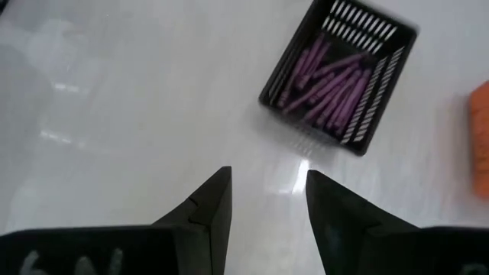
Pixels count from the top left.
What distance lies between the black basket at (355, 25) and the tips of the gripper?
Answer:
roughly 256 millimeters
